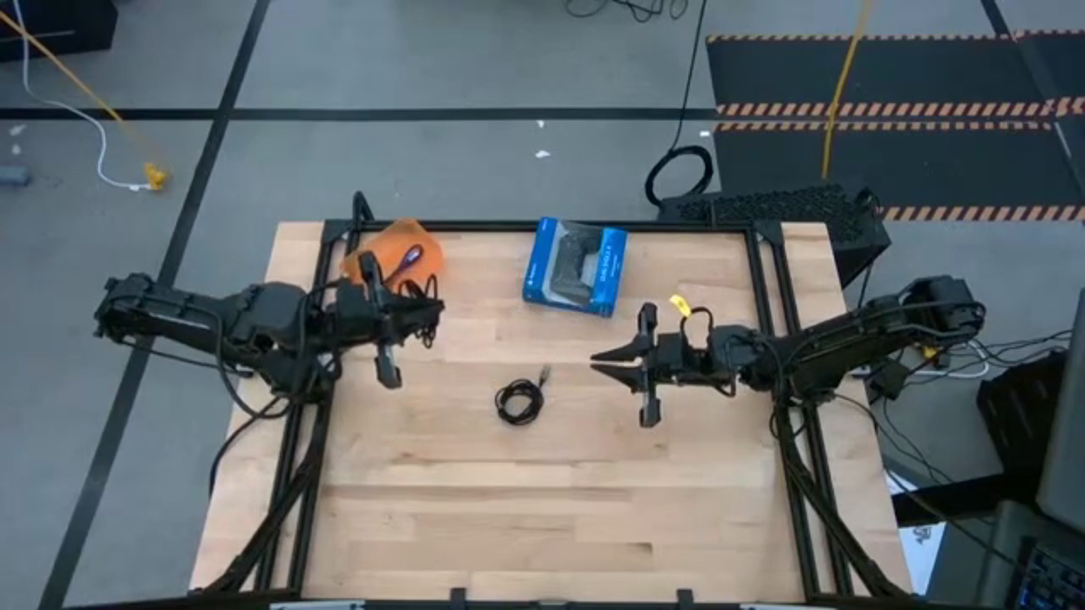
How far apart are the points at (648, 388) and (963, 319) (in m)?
0.404
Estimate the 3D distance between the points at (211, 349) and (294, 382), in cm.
13.2
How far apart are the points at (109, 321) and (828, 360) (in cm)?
106.6
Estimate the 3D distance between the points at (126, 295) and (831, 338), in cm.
94.2
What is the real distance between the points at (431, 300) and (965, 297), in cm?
68.5
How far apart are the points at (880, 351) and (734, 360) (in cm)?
25.1
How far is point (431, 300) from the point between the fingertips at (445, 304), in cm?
1.9
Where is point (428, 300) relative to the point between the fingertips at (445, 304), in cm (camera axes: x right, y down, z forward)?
-2.1, -0.4, -0.8
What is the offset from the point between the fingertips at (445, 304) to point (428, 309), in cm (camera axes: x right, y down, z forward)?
-2.0, 0.7, -1.2
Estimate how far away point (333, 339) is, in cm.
67.2
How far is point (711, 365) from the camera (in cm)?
75.4
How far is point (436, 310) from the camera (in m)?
0.711
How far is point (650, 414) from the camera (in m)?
0.746
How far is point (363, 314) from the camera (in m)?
0.634
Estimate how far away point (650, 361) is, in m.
0.790
